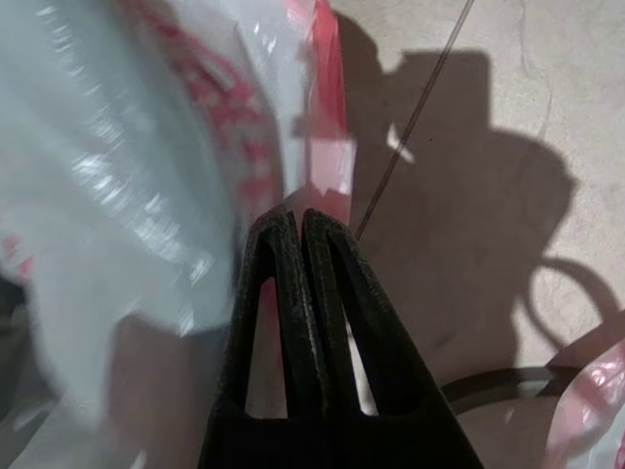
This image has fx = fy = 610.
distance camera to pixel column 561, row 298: 0.353 m.
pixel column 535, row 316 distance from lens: 0.357 m.
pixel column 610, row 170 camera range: 0.341 m.
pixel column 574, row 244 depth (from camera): 0.348 m.
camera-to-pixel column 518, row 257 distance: 0.354 m.
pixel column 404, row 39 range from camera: 0.352 m.
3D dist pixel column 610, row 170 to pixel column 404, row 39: 0.132 m.
